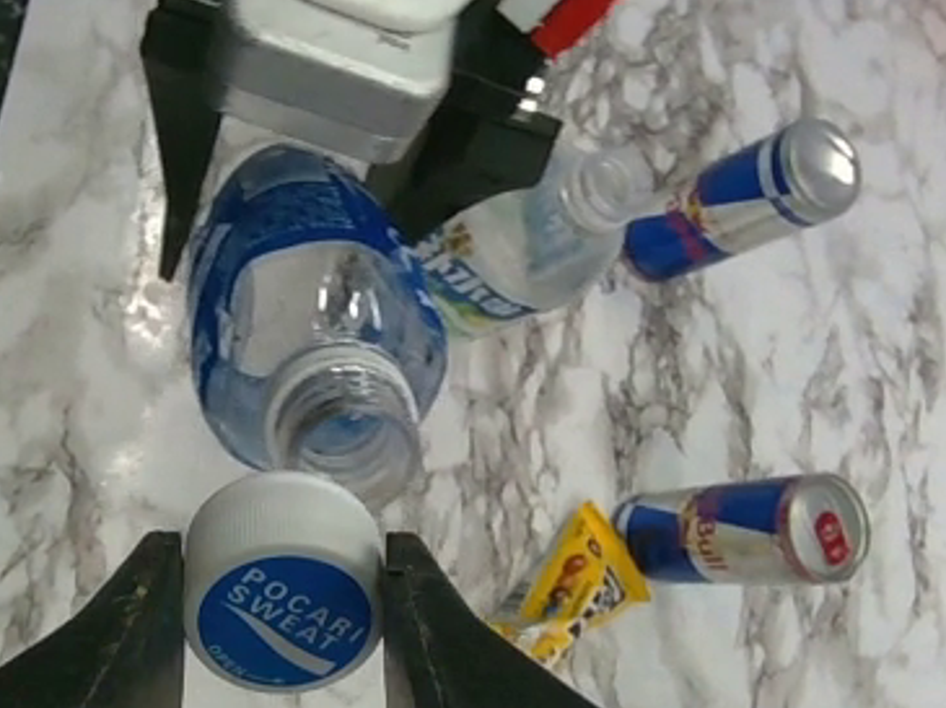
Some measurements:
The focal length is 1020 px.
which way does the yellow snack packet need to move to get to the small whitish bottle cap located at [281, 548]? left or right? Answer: left
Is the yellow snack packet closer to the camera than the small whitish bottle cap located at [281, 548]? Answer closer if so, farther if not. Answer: farther
